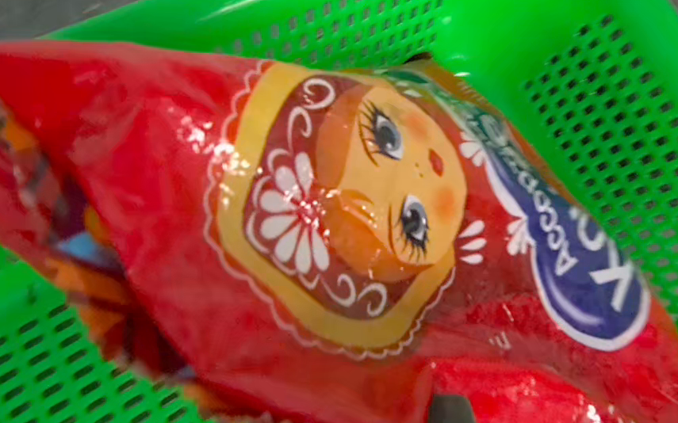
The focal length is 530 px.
Depth reading at pixel (190, 24)? Answer in centimetres. Round it. Leave out the unit.
18
Depth reading at pixel (226, 164)? Answer in centimetres. Round it. Leave out the unit.
10
Depth reading at pixel (549, 368)? Answer in centimetres. Round it. Leave out the unit.
12
Depth reading at pixel (220, 39)? Answer in centimetres. Round it. Leave out the unit.
19
Depth reading at pixel (142, 165)? Answer in centimetres. Round it. Leave out the unit.
10
Depth reading at pixel (298, 146)? Answer in centimetres. Round it. Leave out the unit.
12
